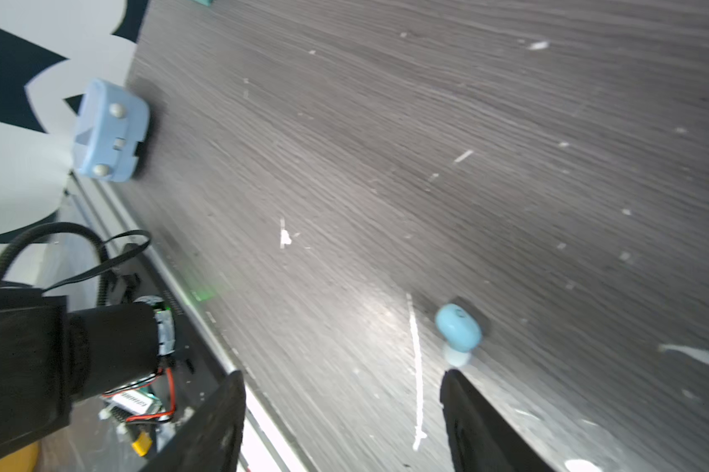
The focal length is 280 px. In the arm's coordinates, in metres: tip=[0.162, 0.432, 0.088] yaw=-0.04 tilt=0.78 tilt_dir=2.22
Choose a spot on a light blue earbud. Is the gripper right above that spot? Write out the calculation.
Light blue earbud: at (458, 328)
Going straight down, the gripper lands at: (413, 332)
Gap right in the picture ≈ 0.026 m
Gap up in the picture ≈ 0.007 m
Picture right, in the arm's axes = (cos(yaw), sin(yaw)) = (cos(-0.04), sin(-0.04)) = (0.999, -0.040)
Picture up, in the arm's axes = (-sin(yaw), cos(yaw)) = (0.040, 0.999)
Move = gap right × picture right + gap up × picture up = 0.026 × (0.999, -0.040) + 0.007 × (0.040, 0.999) = (0.026, 0.006) m
Target = tip + move = (0.162, 0.432) + (0.026, 0.006) = (0.188, 0.438) m
Distance to move = √(0.026² + 0.006²) = 0.027 m
Lined up (within 0.02 m)? 0.027 ≥ 0.02, so no
